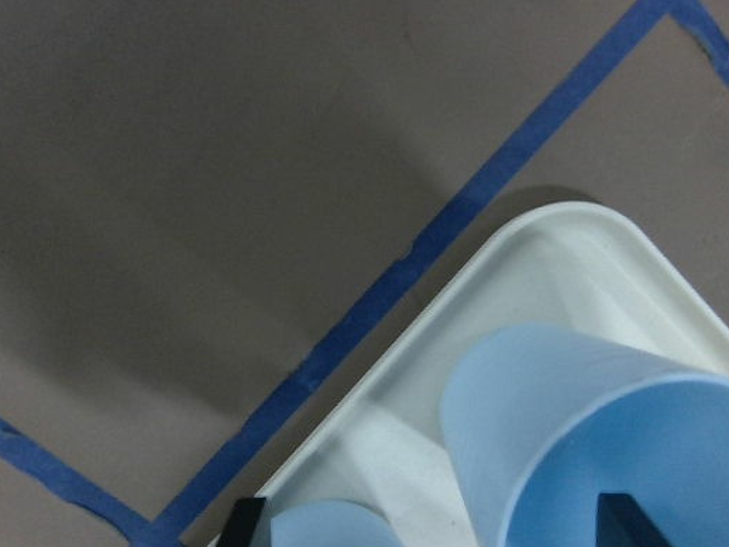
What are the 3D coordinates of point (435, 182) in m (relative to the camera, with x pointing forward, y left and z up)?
(0.204, -0.022, 0.028)

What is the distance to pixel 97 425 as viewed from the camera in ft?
0.66

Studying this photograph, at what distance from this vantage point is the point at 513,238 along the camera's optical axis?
207mm

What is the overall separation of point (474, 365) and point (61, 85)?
0.469 ft

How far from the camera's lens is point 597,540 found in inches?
5.79

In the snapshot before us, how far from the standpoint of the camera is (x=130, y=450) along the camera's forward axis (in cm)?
20.3

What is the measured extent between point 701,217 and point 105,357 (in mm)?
200

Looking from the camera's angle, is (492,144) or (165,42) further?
(492,144)

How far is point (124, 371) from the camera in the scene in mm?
198

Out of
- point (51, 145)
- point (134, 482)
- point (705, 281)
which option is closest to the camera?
point (51, 145)

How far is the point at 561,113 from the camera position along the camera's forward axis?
0.21 meters

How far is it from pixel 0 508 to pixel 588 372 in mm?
176

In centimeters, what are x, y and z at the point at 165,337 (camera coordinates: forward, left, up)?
(19.9, 6.0, -1.9)

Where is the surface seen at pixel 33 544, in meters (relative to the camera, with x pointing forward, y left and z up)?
(0.203, 0.102, -0.084)

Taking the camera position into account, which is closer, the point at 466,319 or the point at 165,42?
the point at 165,42

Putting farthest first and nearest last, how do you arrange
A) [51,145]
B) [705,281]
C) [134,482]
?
1. [705,281]
2. [134,482]
3. [51,145]

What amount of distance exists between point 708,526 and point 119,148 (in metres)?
0.19

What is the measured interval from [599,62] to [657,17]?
0.078 feet

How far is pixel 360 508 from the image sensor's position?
0.690ft

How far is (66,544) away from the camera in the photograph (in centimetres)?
20.4

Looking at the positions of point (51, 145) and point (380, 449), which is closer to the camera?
point (51, 145)

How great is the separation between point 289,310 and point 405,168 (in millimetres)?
57

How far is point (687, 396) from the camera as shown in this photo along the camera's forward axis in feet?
0.57
